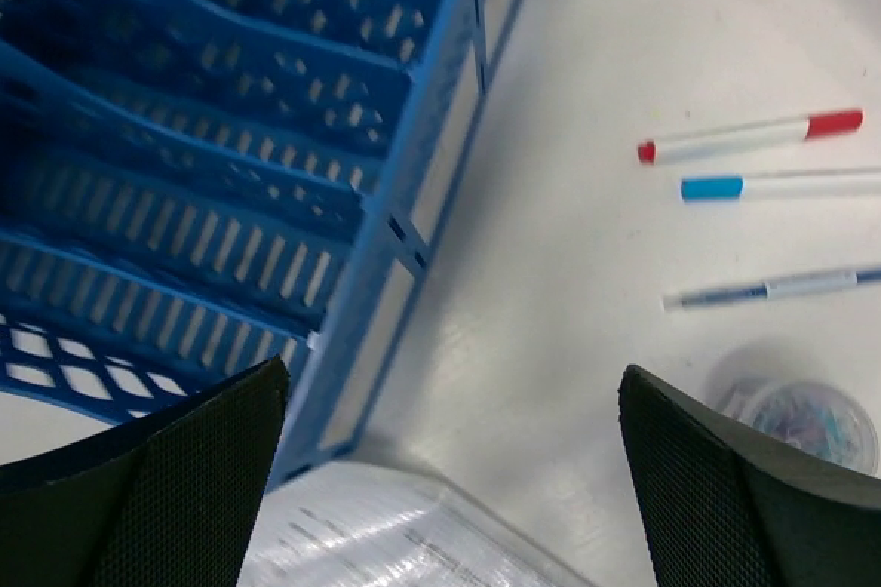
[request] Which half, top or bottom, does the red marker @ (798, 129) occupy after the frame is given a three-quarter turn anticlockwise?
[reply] bottom
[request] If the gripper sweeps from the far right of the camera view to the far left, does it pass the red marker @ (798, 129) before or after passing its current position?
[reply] before
